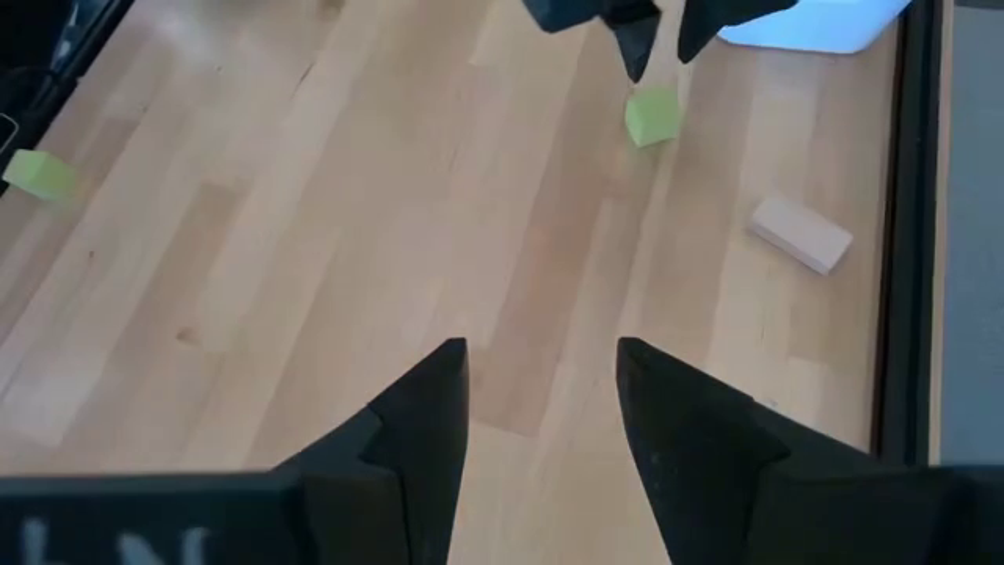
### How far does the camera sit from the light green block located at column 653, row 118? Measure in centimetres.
Roughly 39.3 cm.

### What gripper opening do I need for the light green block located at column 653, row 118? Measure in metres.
Around 0.042 m across.

